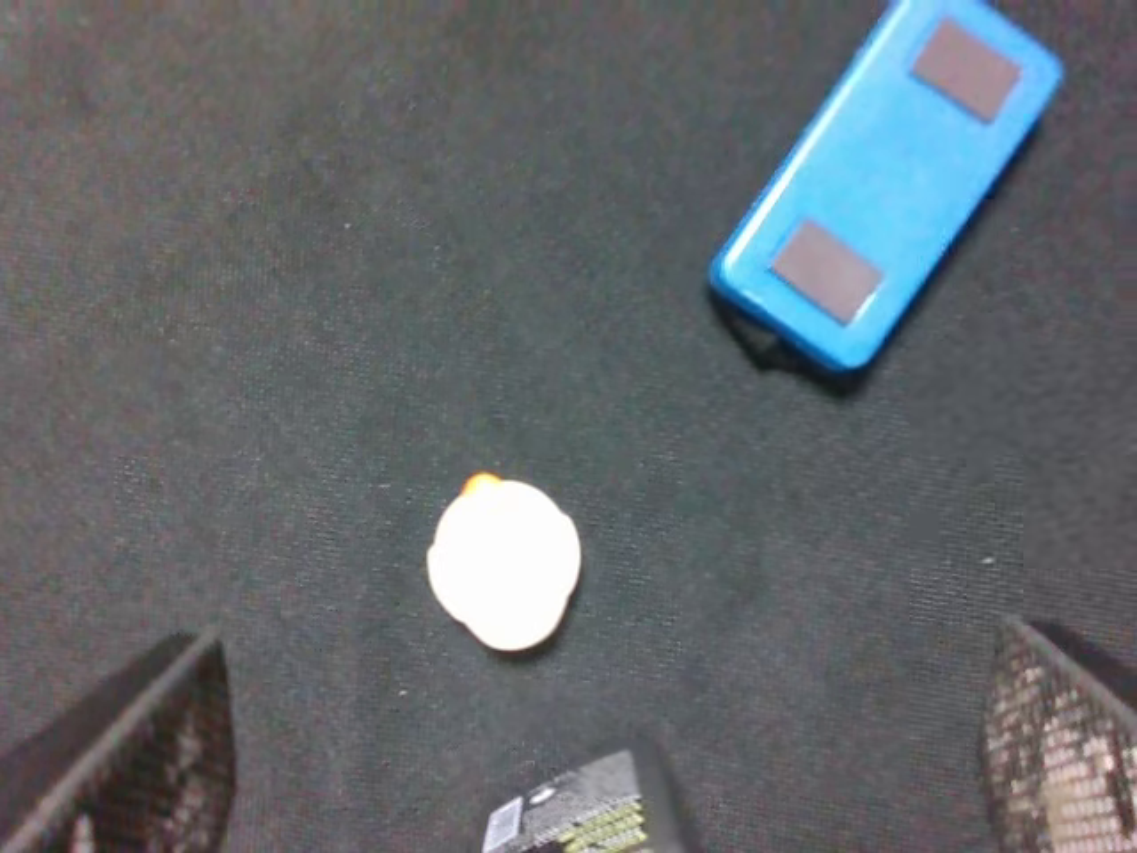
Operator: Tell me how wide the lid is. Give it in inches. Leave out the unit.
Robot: 1.8
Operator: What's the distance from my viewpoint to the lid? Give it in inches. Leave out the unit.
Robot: 12.9
